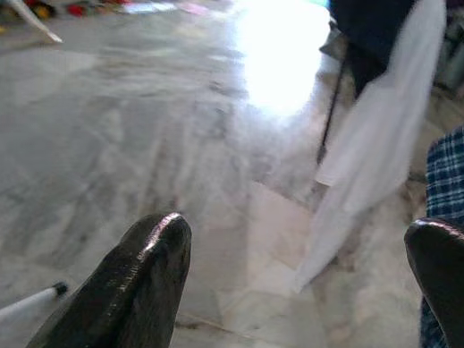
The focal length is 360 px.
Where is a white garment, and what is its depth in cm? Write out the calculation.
Pixel: (365, 165)
Edge pixels: (340, 127), (408, 167)
Size in pixels = √((408 − 340)² + (167 − 127)²) = 79 px
Real size ≈ 12.5 cm
Depth = focal length × real size / size in pixels = 360 × 12.5 / 79 = 57.0 cm
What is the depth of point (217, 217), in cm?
105.4
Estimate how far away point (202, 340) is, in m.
0.82
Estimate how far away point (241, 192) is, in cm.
113.4
